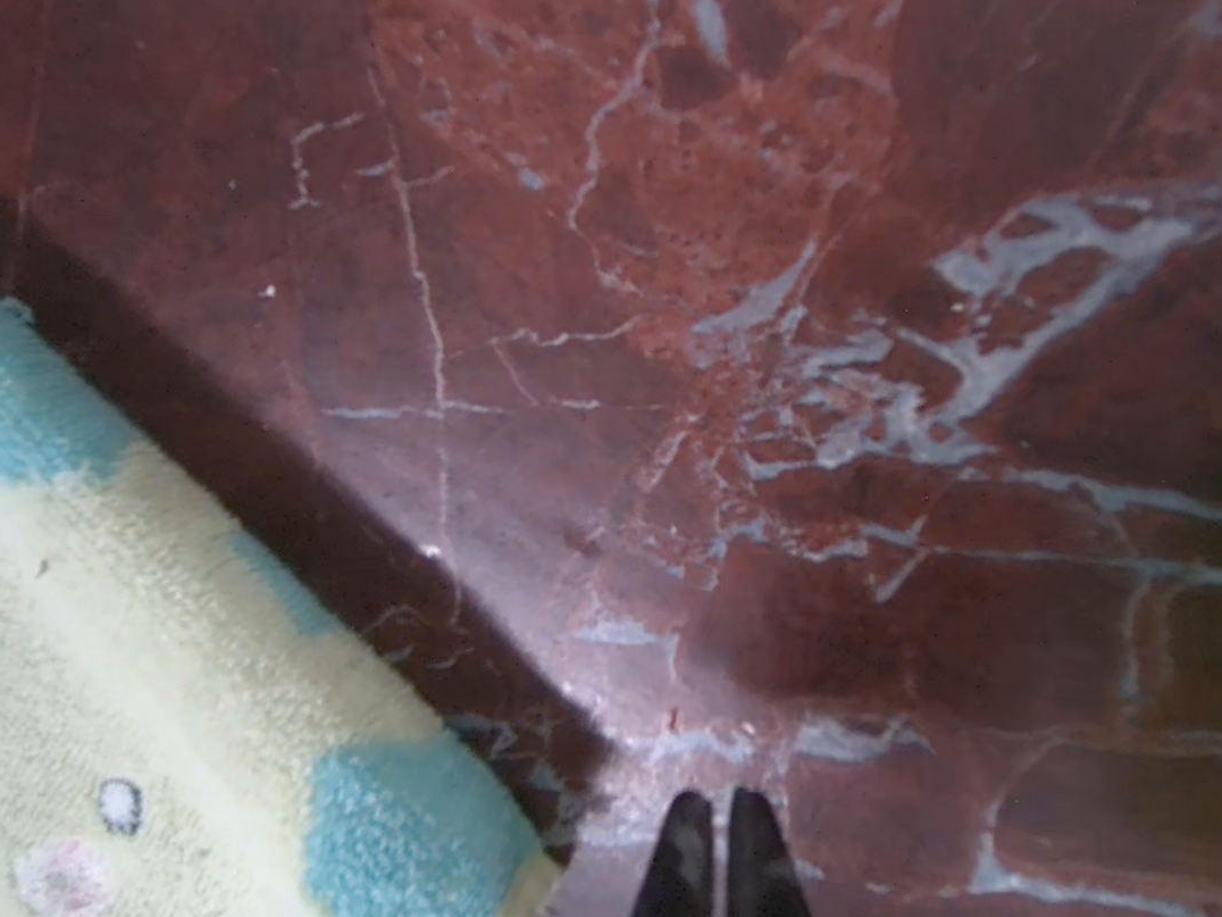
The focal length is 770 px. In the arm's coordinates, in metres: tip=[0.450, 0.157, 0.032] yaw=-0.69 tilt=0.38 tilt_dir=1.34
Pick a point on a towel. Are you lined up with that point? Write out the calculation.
Towel: at (60, 806)
Going straight down, the gripper lands at: (726, 729)
Gap right in the picture ≈ -0.114 m
Gap up in the picture ≈ -0.020 m
Picture right, in the arm's axes = (cos(yaw), sin(yaw)) = (cos(-0.69), sin(-0.69)) = (0.771, -0.637)
Picture up, in the arm's axes = (-sin(yaw), cos(yaw)) = (0.637, 0.771)
Move = gap right × picture right + gap up × picture up = -0.114 × (0.771, -0.637) + (-0.020) × (0.637, 0.771) = (-0.101, 0.057) m
Target = tip + move = (0.450, 0.157) + (-0.101, 0.057) = (0.349, 0.214) m
Distance to move = √((-0.101)² + 0.057²) = 0.116 m
Lined up (within 0.02 m)? 0.116 ≥ 0.02, so no
